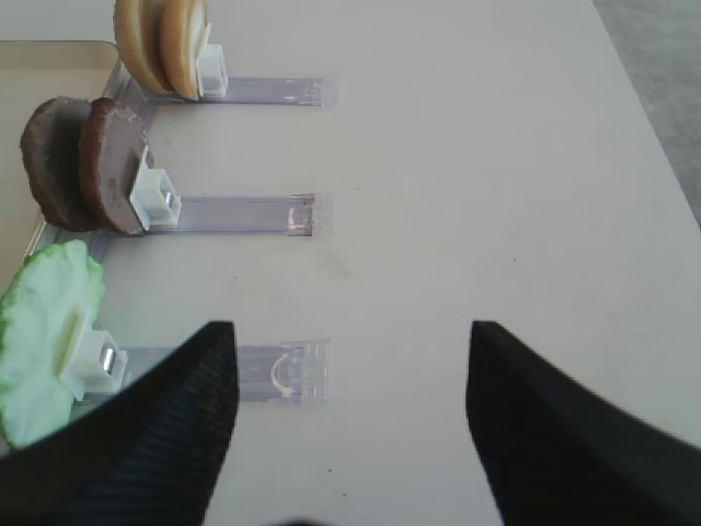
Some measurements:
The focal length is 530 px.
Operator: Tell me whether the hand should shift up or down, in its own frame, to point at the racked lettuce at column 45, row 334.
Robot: down
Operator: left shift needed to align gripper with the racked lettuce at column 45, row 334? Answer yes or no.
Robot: yes
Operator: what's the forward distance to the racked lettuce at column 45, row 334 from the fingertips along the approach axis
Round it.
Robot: ~13 cm
